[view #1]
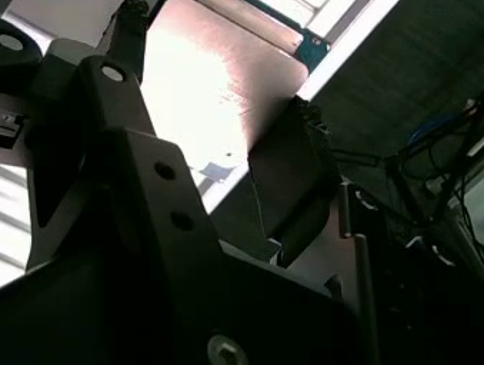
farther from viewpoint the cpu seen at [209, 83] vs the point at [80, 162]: the cpu seen at [209, 83]
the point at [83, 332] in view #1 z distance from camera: 68 mm
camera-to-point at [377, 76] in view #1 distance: 1326 mm
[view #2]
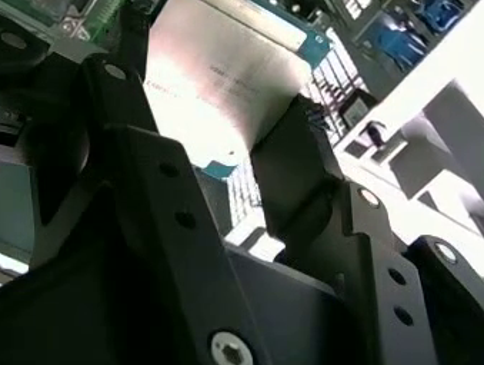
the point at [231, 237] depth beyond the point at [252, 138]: 143 mm
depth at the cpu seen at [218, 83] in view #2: 144 mm
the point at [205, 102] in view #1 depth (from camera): 152 mm
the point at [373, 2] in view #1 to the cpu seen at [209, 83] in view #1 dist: 229 mm
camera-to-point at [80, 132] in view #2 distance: 100 mm
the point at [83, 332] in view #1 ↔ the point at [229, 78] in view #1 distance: 92 mm
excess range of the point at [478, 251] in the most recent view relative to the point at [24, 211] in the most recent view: 244 mm
